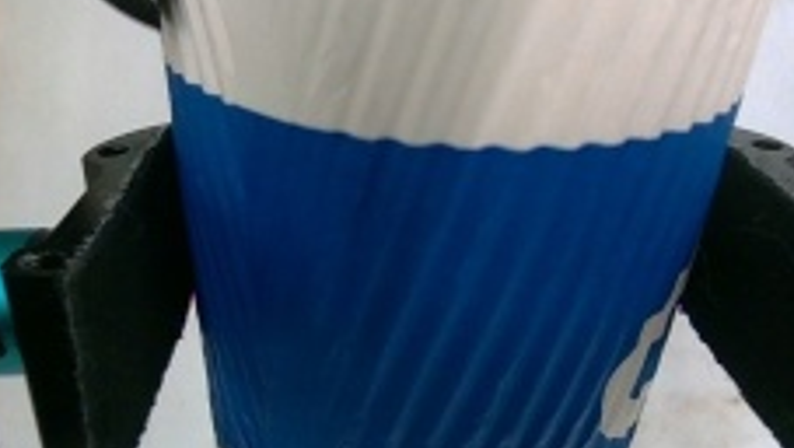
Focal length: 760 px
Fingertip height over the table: 0.096 metres
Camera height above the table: 0.200 metres
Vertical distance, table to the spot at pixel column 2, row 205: 0.000 metres
